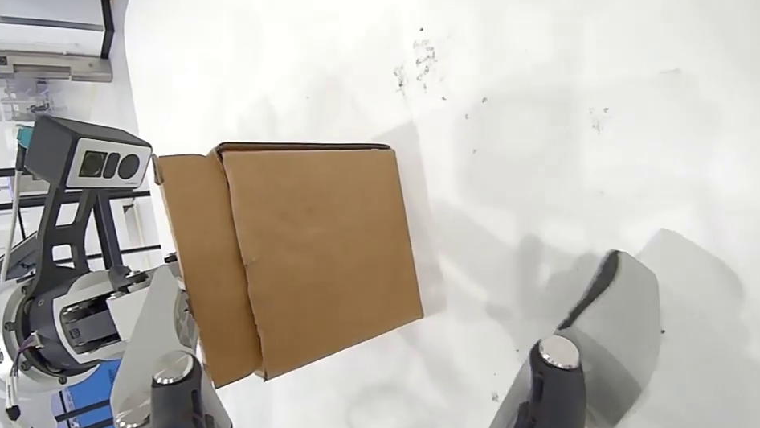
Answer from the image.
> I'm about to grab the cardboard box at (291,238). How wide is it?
about 9.4 cm
